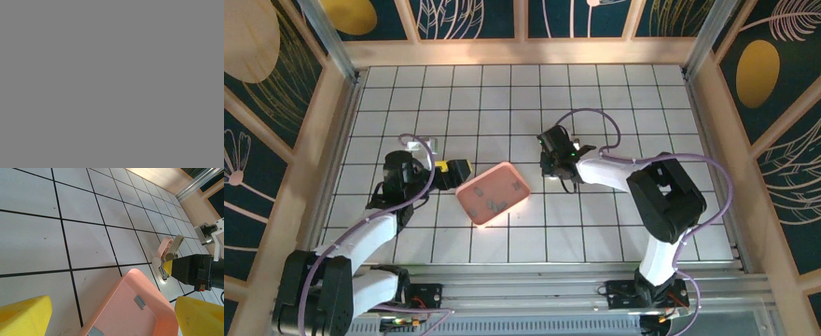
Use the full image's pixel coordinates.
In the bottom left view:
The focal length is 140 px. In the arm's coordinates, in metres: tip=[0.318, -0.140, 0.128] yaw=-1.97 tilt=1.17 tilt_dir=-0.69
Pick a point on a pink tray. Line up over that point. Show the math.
Pink tray: pixel (140, 275)
Spot straight below the gripper: (59, 325)
Error right in the picture ≈ 0.111 m
Error up in the picture ≈ 0.085 m
Picture right, in the arm's axes = (cos(yaw), sin(yaw)) = (cos(-1.97), sin(-1.97)) = (-0.389, -0.921)
Picture up, in the arm's axes = (-sin(yaw), cos(yaw)) = (0.921, -0.389)
Move = error right * picture right + error up * picture up = 0.111 * (-0.389, -0.921) + 0.085 * (0.921, -0.389) = (0.035, -0.135) m
New position = tip + move = (0.318, -0.140) + (0.035, -0.135) = (0.353, -0.275) m
Distance to move = sqrt(0.035^2 + (-0.135)^2) = 0.139 m
Lined up before moving (within 0.02 m)? 0.139 >= 0.02, so no
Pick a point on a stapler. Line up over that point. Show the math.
Stapler: pixel (164, 255)
Spot straight below the gripper: (59, 325)
Error right in the picture ≈ 0.210 m
Error up in the picture ≈ 0.168 m
Picture right, in the arm's axes = (cos(yaw), sin(yaw)) = (cos(-1.97), sin(-1.97)) = (-0.389, -0.921)
Picture up, in the arm's axes = (-sin(yaw), cos(yaw)) = (0.921, -0.389)
Move = error right * picture right + error up * picture up = 0.210 * (-0.389, -0.921) + 0.168 * (0.921, -0.389) = (0.073, -0.259) m
New position = tip + move = (0.318, -0.140) + (0.073, -0.259) = (0.391, -0.399) m
Distance to move = sqrt(0.073^2 + (-0.259)^2) = 0.269 m
Lined up before moving (within 0.02 m)? 0.269 >= 0.02, so no
